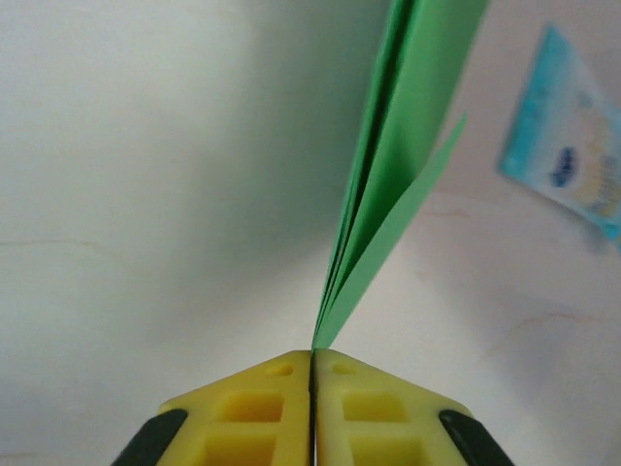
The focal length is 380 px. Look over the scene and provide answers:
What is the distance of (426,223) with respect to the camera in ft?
0.62

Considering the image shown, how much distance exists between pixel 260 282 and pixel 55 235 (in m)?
0.07

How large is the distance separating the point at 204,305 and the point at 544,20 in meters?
0.24

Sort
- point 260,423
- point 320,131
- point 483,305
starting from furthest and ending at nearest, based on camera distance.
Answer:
point 483,305, point 320,131, point 260,423

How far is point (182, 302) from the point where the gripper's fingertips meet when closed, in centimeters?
5.8

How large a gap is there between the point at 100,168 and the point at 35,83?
0.03 metres

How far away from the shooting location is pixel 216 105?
4.91 inches

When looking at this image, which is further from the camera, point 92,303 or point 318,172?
point 318,172

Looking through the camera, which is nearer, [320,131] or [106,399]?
[106,399]

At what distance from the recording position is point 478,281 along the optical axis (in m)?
0.22

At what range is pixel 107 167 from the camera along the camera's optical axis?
11.1 centimetres

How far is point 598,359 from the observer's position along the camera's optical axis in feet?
1.16

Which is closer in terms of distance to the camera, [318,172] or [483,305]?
[318,172]

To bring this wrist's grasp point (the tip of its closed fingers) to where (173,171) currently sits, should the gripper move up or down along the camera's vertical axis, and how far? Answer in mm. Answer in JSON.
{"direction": "up", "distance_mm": 53}

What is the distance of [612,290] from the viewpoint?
1.126ft

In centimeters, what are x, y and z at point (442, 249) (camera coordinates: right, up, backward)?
(7.1, -0.8, -20.1)

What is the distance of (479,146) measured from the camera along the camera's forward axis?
0.664ft

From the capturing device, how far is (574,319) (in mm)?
309

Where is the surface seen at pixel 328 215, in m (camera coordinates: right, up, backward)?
(0.008, 0.007, -0.157)

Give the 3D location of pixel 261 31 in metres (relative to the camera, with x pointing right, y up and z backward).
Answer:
(-0.016, 0.068, -0.128)

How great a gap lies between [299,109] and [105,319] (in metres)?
0.10

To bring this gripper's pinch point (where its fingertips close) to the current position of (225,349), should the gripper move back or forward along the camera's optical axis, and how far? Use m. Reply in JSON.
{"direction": "forward", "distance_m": 0.048}

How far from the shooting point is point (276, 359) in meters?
0.08

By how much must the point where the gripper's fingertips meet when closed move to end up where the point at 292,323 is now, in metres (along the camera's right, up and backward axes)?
(-0.008, -0.003, -0.062)

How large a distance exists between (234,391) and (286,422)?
1.5 cm

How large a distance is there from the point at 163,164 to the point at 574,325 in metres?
0.34

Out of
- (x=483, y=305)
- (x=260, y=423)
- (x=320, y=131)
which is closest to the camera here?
(x=260, y=423)
